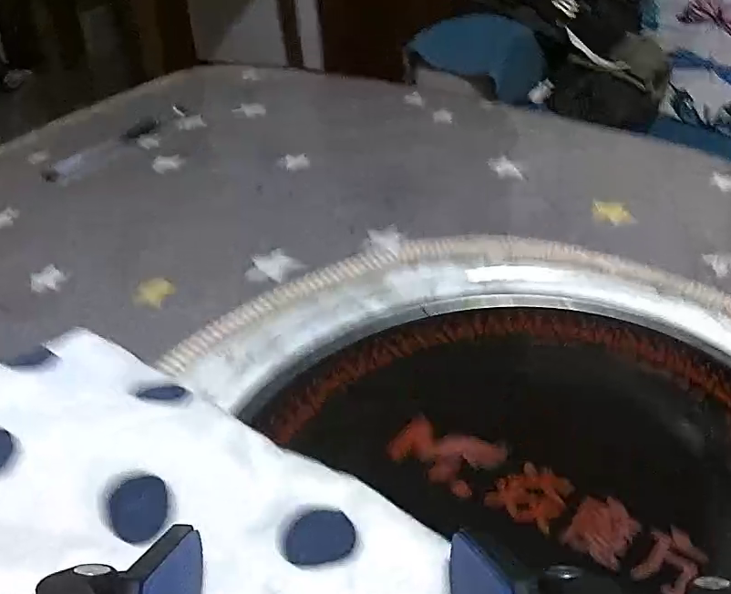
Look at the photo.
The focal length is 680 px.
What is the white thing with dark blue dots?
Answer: It looks like a polka-dot cloth.
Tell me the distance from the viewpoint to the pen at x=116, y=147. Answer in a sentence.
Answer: The depth is 0.501m.
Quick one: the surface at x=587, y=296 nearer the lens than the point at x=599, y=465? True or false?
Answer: false
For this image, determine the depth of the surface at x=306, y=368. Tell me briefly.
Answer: Maybe 0.258m.
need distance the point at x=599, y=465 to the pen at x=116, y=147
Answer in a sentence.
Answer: That's roughly 0.437m.
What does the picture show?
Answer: A gripper's view of a grey star-patterned surface with a white cloth with navy dots partly over a round dark panel with red markings, and some cluttered items in the background.
